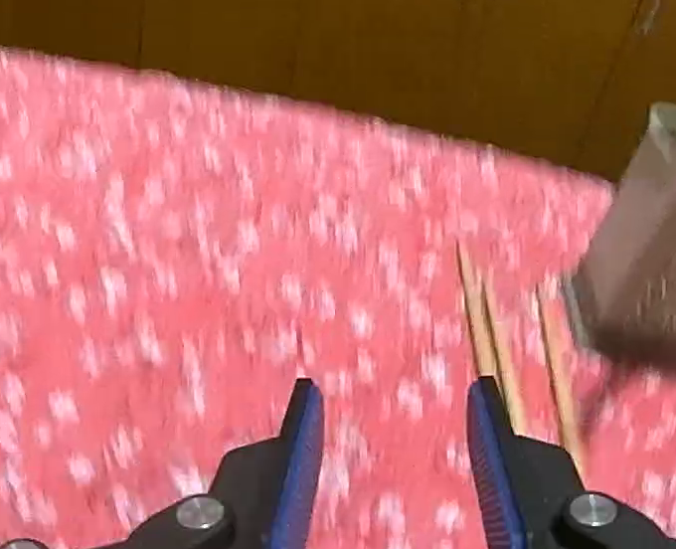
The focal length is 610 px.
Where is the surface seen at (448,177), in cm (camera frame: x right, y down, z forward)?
(6.7, -5.9, 36.3)

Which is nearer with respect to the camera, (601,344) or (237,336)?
(237,336)

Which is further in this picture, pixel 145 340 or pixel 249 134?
pixel 249 134

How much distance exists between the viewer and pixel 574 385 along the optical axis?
0.856 ft

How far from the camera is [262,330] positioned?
0.255 m

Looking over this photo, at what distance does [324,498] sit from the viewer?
0.205 metres

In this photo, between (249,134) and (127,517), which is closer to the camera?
(127,517)

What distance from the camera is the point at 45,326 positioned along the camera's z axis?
233mm

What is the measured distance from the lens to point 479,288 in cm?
29.8

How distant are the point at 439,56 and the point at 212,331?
1.244m

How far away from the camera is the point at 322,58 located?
137.1 cm

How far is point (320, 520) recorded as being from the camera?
199mm

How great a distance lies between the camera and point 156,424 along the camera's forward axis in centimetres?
21.3

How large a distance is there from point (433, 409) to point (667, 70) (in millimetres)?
1408

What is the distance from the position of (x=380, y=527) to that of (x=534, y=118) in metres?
1.397

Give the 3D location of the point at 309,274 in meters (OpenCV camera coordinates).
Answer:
(-0.013, 0.000, 0.284)

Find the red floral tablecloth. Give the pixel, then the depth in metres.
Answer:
(0, 295), 0.239 metres

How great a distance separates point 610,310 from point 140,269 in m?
0.215
